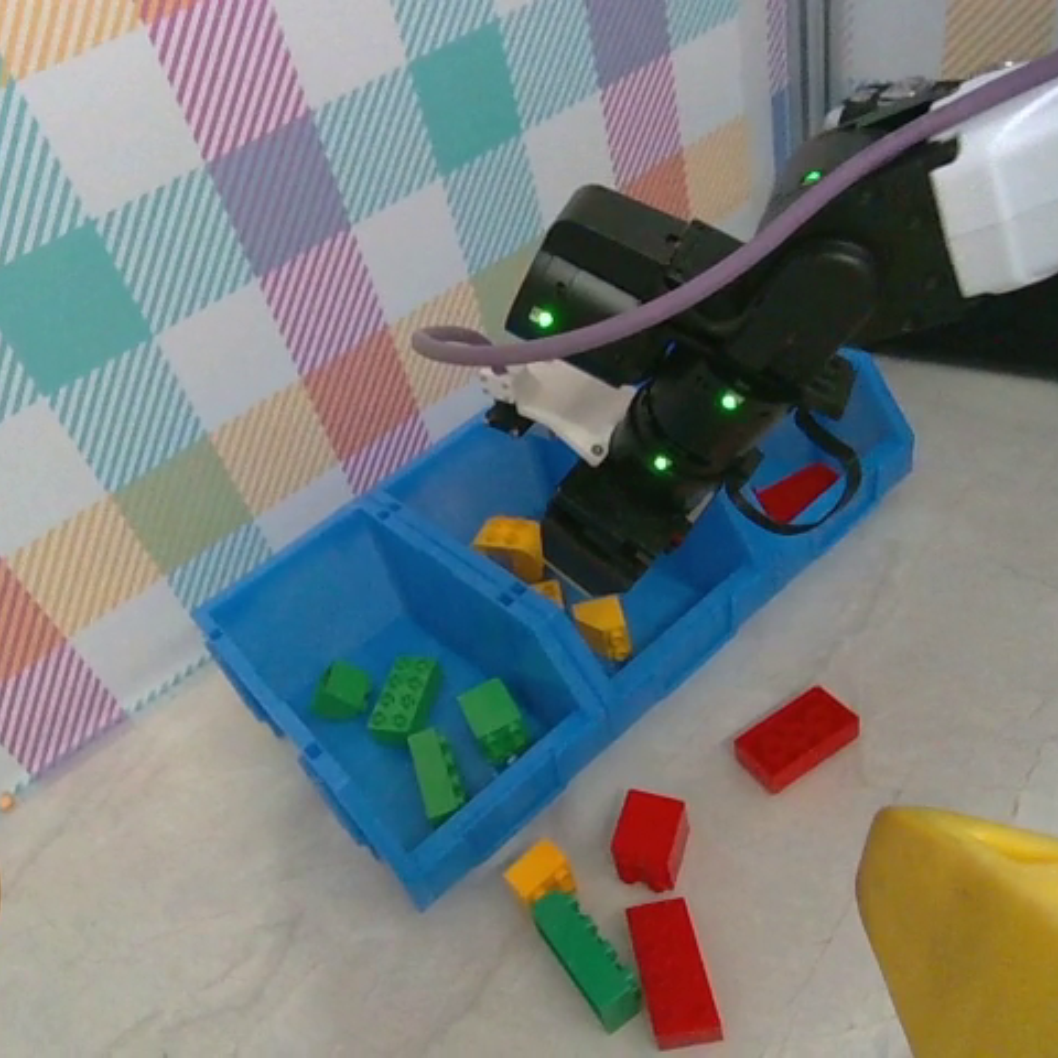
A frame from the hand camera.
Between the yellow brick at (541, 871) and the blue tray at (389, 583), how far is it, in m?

Around 0.257 m.

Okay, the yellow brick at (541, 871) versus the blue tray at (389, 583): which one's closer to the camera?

The yellow brick.

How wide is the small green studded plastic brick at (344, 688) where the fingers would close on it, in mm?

Around 38 mm.

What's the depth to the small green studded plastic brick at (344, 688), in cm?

Around 61.8 cm.

